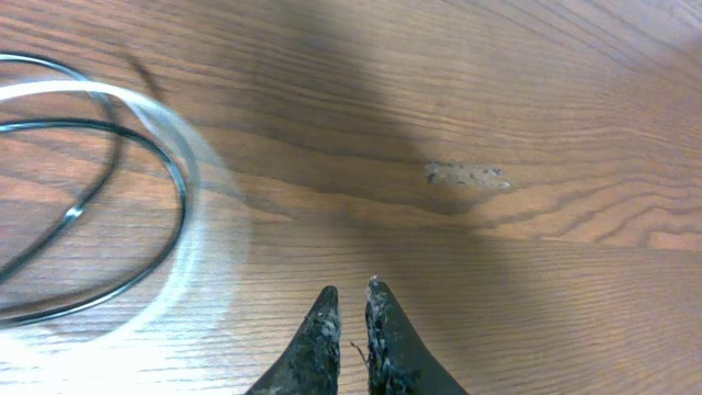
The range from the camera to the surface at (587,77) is 14in.
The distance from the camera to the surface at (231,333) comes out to 8in.
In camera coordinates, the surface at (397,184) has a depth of 10in.
